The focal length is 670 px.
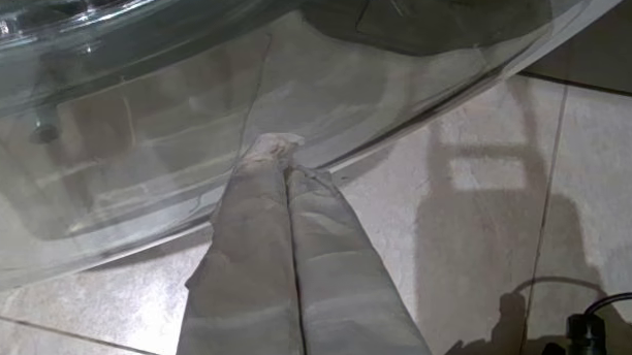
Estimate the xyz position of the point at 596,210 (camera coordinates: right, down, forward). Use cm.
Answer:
(30.1, 3.7, 78.2)

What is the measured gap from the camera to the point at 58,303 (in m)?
0.673

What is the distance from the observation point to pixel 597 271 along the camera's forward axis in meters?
0.769

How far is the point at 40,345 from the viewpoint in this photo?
66.3cm

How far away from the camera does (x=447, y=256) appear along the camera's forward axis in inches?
29.41

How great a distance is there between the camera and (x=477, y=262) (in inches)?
29.55

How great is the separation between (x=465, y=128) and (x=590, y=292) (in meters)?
0.221

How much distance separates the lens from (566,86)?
80.4 cm

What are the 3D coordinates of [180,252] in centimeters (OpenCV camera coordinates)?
(-14.7, 8.0, 70.2)

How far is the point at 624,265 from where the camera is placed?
0.775 metres

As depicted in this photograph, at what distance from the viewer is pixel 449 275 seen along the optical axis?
74.3cm

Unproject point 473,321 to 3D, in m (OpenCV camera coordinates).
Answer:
(0.164, 0.155, 0.738)

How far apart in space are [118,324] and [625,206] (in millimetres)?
567

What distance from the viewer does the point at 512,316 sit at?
745 millimetres

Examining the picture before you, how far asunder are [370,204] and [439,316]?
0.457 feet
